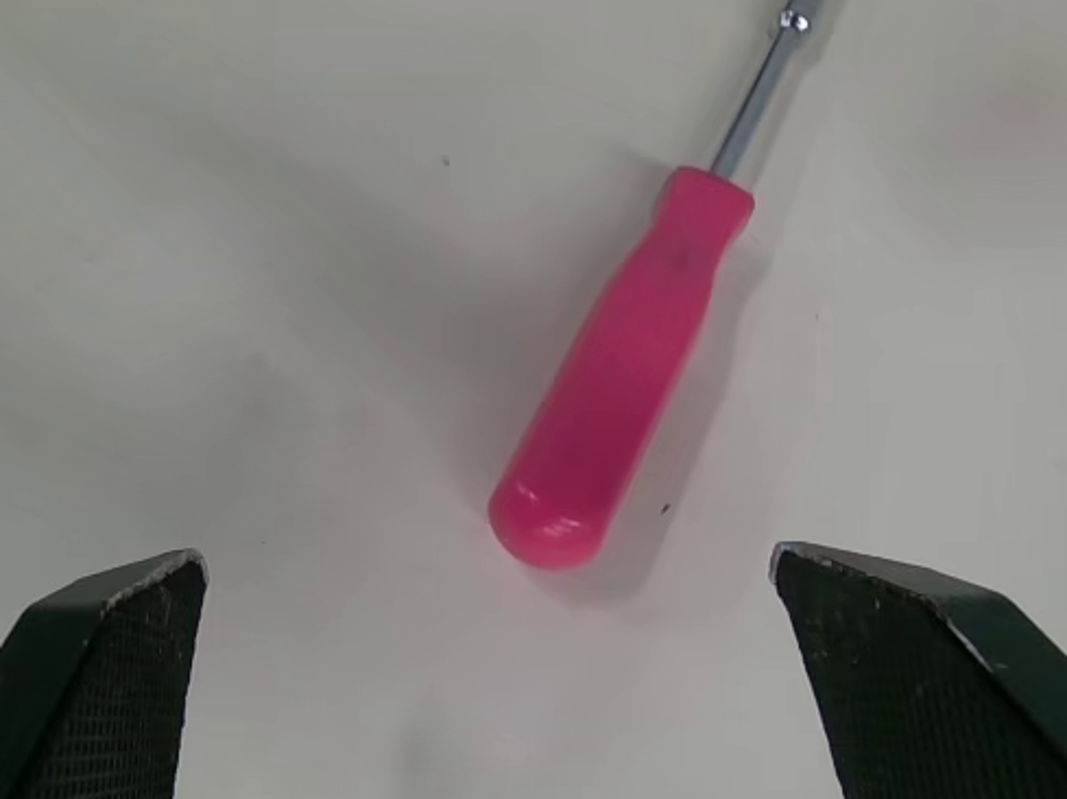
Edge to edge, how wide is the smooth pink handle at x=557, y=496, in centimetres? A rough figure will do. Answer in JSON.
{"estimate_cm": 2}
